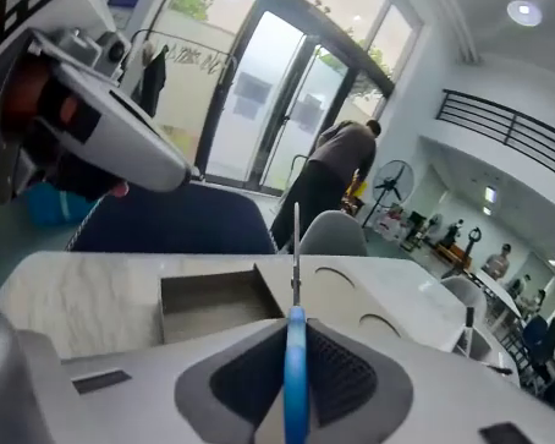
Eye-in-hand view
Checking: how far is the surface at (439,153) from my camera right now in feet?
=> The camera is separated from the surface at (439,153) by 11.6ft.
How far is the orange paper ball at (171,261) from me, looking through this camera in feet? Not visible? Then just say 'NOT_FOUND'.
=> NOT_FOUND
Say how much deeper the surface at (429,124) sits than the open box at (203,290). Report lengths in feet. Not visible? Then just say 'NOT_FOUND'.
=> Relative to the camera, the surface at (429,124) is deeper than the open box at (203,290) by 8.0ft.
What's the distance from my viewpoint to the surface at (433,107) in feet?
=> The surface at (433,107) has a depth from the camera of 8.5ft.
